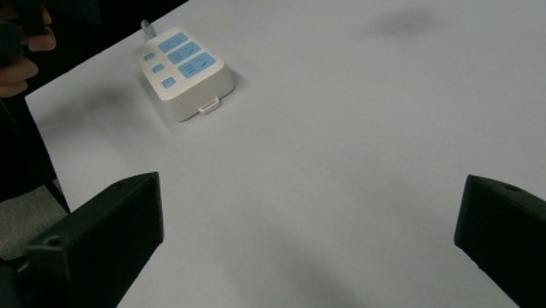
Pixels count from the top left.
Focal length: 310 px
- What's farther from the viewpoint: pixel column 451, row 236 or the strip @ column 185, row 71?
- The strip @ column 185, row 71
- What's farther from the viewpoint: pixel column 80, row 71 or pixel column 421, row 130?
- Pixel column 80, row 71
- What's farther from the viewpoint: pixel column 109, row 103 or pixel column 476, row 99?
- Pixel column 109, row 103
